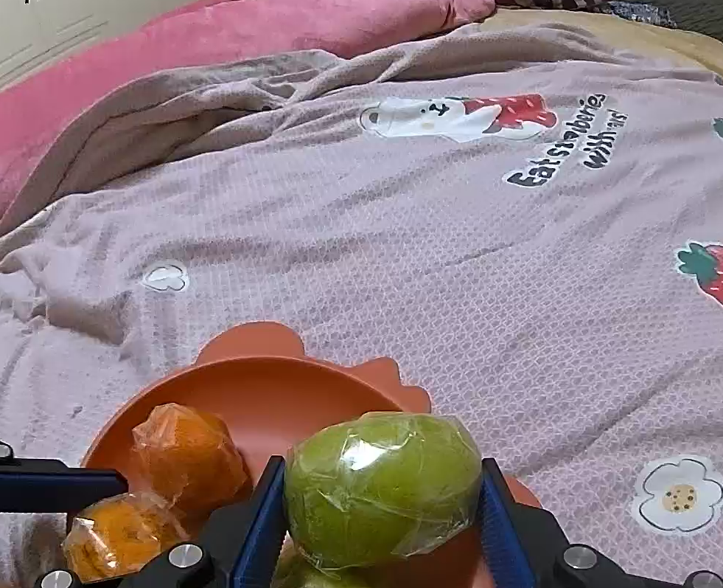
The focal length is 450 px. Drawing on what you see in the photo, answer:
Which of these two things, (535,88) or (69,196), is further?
(535,88)

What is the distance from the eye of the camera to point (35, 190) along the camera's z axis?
12.85 inches

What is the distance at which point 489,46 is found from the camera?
0.484 m

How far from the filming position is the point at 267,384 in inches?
6.82

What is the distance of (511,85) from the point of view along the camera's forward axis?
0.434 meters

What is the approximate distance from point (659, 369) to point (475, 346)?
79 mm

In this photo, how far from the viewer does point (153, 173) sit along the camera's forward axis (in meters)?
0.373

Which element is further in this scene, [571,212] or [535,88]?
[535,88]

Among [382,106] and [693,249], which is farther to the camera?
[382,106]

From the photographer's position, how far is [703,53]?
2.412 ft

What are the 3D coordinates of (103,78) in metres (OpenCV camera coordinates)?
(-0.290, -0.254, 0.410)

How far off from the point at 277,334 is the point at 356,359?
0.115 feet

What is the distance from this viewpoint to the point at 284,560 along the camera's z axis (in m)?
0.104

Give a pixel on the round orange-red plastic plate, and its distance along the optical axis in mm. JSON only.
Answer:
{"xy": [270, 403], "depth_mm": 170}

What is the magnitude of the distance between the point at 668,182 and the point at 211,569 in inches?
13.38

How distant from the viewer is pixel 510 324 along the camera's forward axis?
0.186m

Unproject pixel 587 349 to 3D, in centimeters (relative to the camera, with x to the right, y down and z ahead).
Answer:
(9.3, 2.1, 16.8)

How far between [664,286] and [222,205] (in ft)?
0.871
